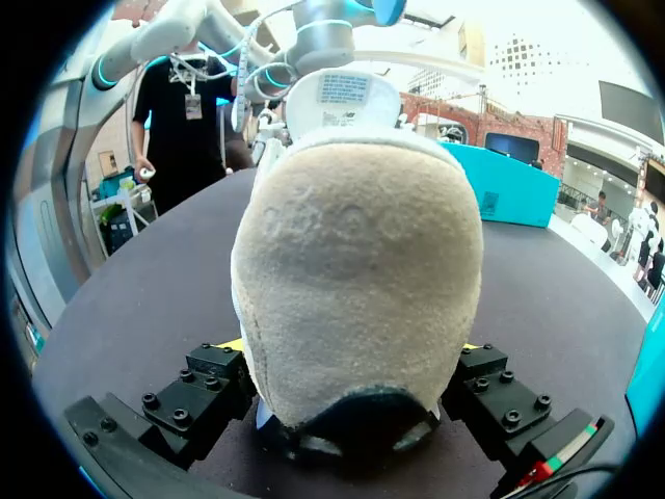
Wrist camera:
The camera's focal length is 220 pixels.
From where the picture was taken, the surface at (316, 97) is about 0.11 metres away.
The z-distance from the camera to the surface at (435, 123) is 5.12 metres.
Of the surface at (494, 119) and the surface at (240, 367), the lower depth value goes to the surface at (240, 367).
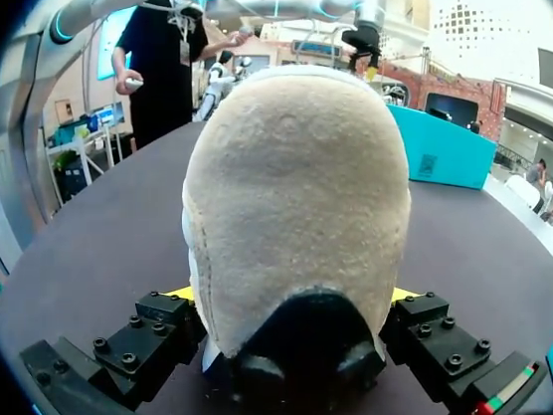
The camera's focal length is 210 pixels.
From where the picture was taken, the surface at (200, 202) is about 0.06 metres away.
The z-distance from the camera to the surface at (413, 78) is 4.18 metres.
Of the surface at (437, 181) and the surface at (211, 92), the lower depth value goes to the surface at (437, 181).
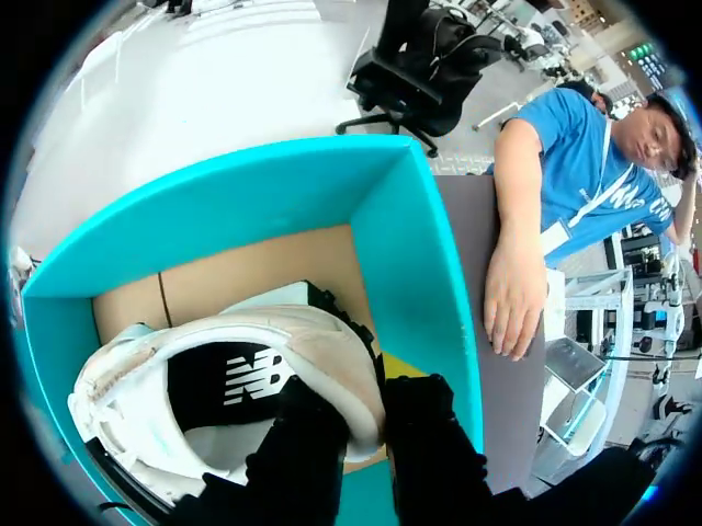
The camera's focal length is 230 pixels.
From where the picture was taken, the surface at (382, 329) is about 0.21 metres away.
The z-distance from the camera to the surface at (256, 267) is 0.20 metres.
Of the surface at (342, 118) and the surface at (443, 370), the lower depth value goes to the surface at (443, 370).
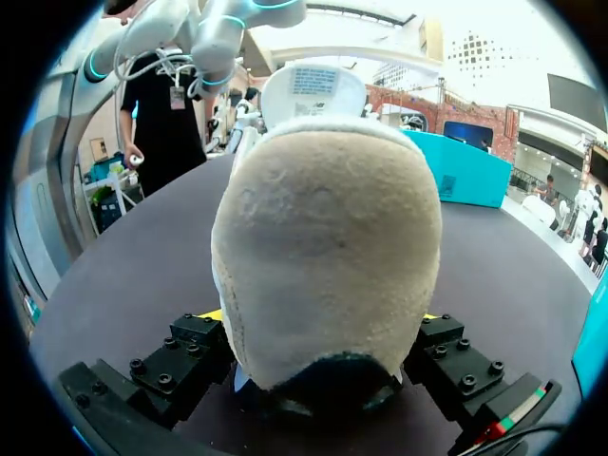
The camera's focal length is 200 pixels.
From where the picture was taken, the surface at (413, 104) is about 4.73 metres away.
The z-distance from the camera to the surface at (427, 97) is 4.36 metres.
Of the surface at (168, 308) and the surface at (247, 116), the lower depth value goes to the surface at (168, 308).
